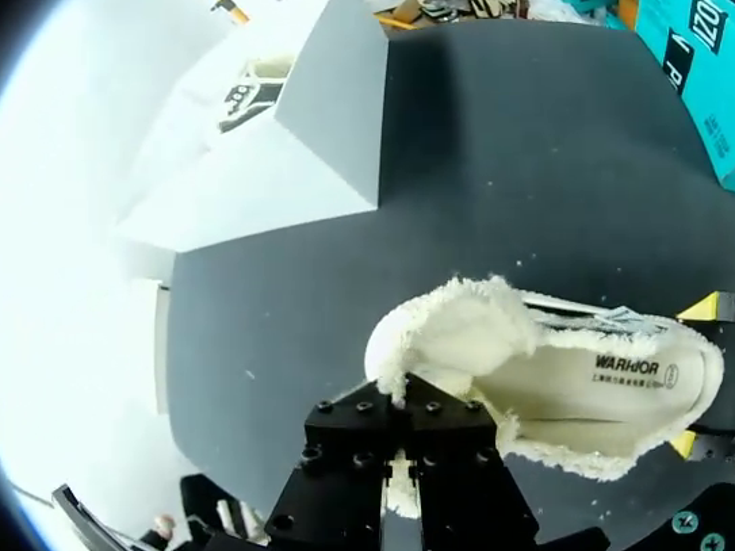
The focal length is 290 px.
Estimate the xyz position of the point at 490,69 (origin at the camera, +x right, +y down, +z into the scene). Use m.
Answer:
(0.129, -0.230, 0.235)

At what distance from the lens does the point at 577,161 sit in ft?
0.600

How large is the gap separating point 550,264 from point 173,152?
0.548 m

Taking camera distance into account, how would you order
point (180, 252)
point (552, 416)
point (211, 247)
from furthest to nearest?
point (180, 252), point (211, 247), point (552, 416)

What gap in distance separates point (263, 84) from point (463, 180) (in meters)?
0.268

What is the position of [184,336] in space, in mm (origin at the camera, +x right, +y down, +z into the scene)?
(-291, 94, 378)

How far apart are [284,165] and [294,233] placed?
122 mm

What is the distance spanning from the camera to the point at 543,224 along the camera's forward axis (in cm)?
19.1

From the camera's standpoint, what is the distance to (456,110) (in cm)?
24.3

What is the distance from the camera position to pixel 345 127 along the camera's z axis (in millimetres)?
205

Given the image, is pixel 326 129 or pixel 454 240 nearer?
pixel 326 129

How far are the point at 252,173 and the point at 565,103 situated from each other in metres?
0.290

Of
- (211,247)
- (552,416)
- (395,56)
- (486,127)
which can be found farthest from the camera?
(211,247)

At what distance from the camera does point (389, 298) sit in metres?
0.237

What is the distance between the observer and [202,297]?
0.365m

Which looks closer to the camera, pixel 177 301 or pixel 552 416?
pixel 552 416

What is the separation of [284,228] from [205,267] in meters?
0.167

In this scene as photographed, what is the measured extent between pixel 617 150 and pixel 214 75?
564 millimetres

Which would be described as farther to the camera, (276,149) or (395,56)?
(395,56)

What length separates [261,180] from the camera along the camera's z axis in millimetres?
200

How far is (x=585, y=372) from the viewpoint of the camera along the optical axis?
139 mm

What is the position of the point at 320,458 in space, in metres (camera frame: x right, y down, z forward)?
(-0.015, 0.051, 0.068)

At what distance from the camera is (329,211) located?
0.862 feet
